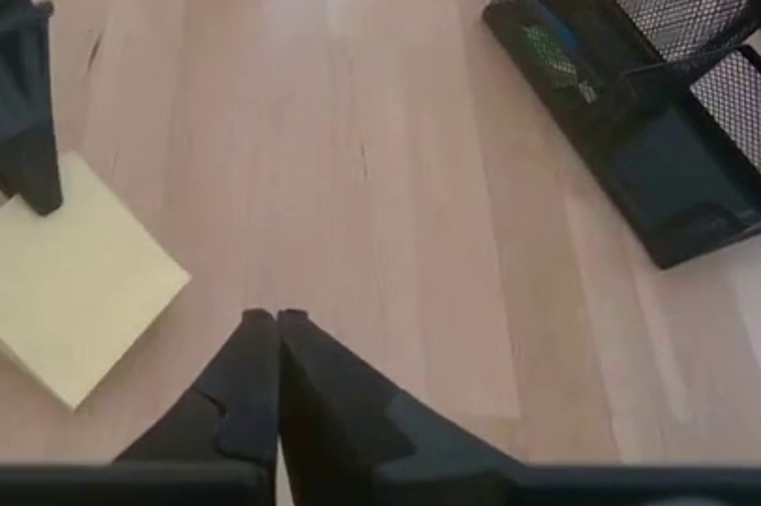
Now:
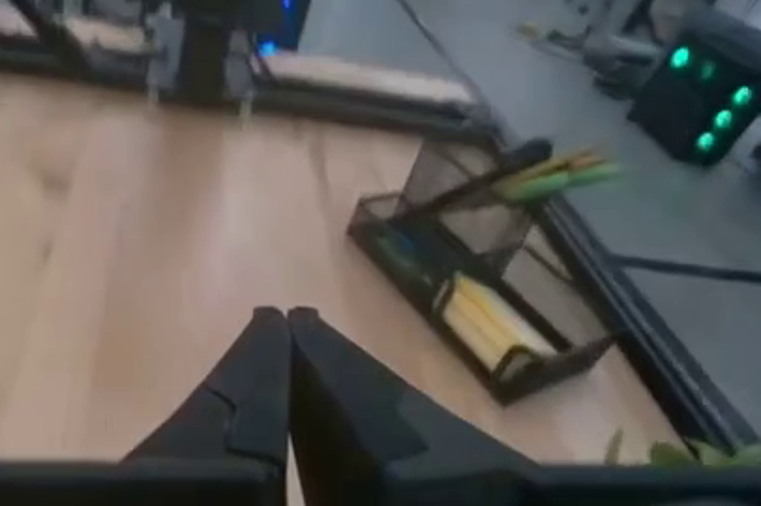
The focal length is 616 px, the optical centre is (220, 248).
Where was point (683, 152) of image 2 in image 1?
out of view
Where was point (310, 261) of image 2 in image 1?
[432, 60]
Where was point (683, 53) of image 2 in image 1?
out of view
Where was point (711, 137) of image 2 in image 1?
out of view
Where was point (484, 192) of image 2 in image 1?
out of view
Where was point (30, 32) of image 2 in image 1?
out of view
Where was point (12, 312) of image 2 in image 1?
hidden
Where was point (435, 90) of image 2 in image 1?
out of view
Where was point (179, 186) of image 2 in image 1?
out of view
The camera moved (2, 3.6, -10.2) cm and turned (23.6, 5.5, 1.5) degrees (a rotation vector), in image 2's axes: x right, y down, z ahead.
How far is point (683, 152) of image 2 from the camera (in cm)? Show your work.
Match in image 1: out of view, so can't triangulate
Estimated depth ≈ 315.9 cm
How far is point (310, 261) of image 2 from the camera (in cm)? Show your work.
Match in image 1: (432, 60)
Lens distortion: small
Without the rotation = (432, 60) rotated by (-23.6, -5.5, -1.5) degrees = (359, 317)
Disparity in y = 317 − 261 = 56 px
Pixels from centre = 317 − 248 = 69 px
Depth = (focal length × move down − pixels from centre × move ahead) ÷ disparity = (616 × 3.6 − 69 × (-10.2)) ÷ 56 = (2217.6 − (-703.8)) ÷ 56 = 2921.4 ÷ 56 = 52.2 cm
